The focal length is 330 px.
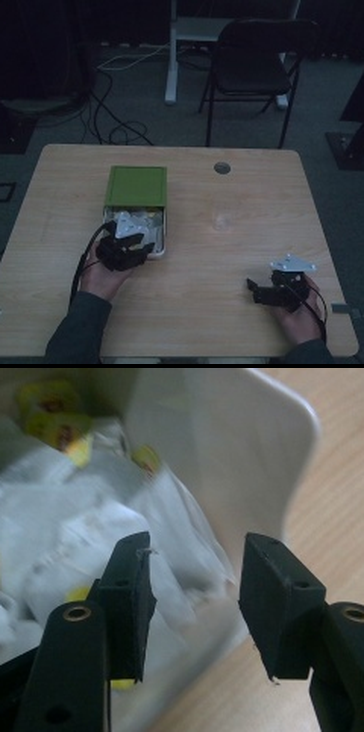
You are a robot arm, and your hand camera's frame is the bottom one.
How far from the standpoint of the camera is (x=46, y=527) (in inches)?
4.90

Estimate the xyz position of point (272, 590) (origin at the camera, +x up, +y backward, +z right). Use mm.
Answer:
(-10, -84, 23)

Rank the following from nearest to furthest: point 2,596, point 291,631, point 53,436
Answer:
point 291,631, point 2,596, point 53,436

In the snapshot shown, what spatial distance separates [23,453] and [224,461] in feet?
0.278

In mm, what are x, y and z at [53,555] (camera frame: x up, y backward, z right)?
(-2, -125, -49)

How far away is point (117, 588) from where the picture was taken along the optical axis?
0.074 m

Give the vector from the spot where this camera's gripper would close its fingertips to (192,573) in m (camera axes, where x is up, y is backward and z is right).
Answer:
(-0.002, -0.020, 0.000)

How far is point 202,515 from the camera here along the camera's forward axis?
13.8cm

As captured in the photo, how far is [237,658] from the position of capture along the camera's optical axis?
0.171 meters

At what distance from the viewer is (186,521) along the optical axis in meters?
0.131

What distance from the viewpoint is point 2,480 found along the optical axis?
0.133m

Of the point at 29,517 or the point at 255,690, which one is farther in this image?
the point at 255,690

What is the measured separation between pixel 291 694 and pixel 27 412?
0.191 metres

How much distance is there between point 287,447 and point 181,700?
12.4 cm

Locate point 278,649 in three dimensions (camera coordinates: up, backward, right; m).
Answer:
(-0.024, -0.080, 0.023)

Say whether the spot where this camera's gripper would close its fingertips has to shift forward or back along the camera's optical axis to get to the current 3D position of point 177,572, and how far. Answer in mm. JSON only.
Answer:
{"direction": "forward", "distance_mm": 20}

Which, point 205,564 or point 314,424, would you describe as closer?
point 314,424

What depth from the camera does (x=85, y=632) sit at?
6.4 centimetres

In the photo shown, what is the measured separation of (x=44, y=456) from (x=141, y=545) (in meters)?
0.074

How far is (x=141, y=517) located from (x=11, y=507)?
0.051 meters

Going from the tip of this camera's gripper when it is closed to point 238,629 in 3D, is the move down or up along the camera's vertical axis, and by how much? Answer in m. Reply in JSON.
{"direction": "down", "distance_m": 0.035}

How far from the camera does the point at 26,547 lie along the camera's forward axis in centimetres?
12.3

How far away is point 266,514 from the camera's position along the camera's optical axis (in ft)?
0.398

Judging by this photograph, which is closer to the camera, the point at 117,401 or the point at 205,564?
the point at 205,564

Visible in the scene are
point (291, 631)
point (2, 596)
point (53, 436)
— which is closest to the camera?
point (291, 631)

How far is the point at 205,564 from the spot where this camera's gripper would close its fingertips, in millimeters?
20
